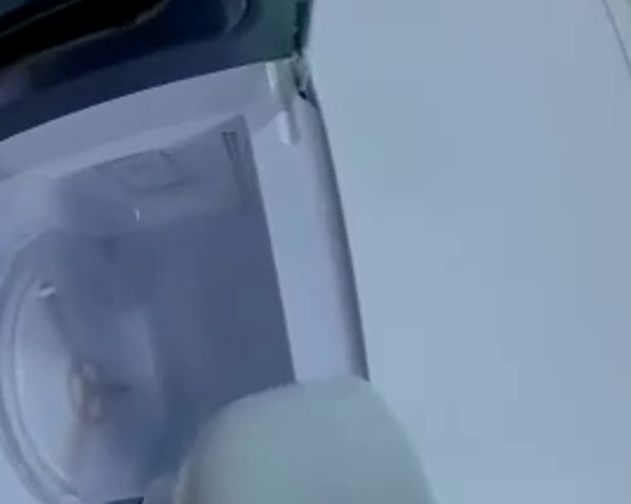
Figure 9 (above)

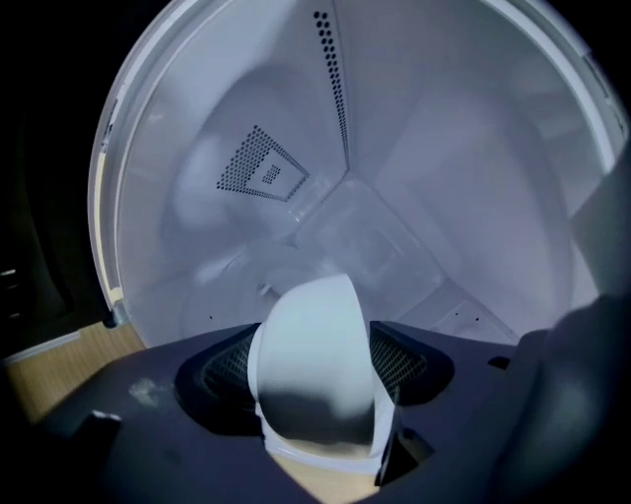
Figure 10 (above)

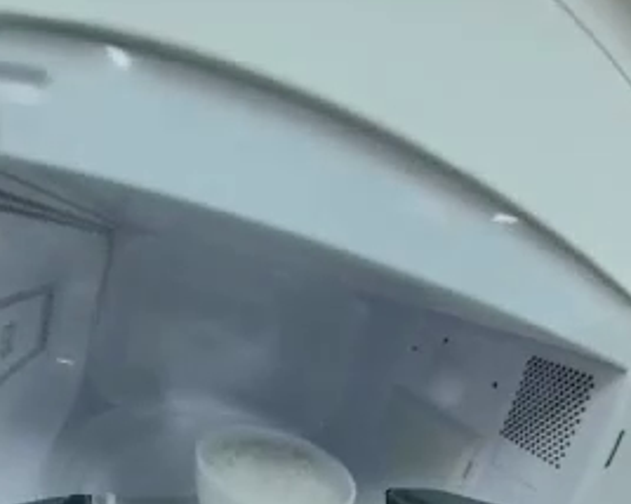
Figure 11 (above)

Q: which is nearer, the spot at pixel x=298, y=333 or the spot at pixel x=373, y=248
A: the spot at pixel x=373, y=248
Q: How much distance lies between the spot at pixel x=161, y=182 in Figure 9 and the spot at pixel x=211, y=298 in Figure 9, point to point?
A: 5.5 in
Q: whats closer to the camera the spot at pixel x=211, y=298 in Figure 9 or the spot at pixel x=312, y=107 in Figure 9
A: the spot at pixel x=312, y=107 in Figure 9
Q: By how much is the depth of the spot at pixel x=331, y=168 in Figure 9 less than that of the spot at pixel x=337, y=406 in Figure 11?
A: 8.7 in
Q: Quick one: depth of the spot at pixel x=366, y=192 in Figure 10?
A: 8.7 in
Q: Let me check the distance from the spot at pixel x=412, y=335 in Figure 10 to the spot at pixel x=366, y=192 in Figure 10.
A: 8.4 in
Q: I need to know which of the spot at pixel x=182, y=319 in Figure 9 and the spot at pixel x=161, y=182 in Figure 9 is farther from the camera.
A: the spot at pixel x=182, y=319 in Figure 9
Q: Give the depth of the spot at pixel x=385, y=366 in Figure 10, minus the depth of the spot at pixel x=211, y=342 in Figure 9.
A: -11.9 in
